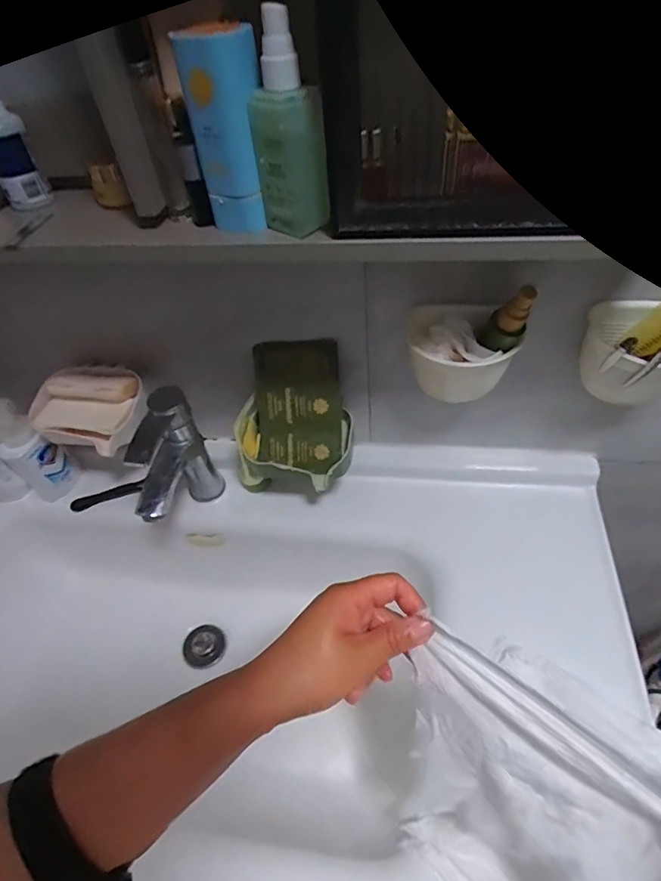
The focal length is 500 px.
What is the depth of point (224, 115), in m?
0.325
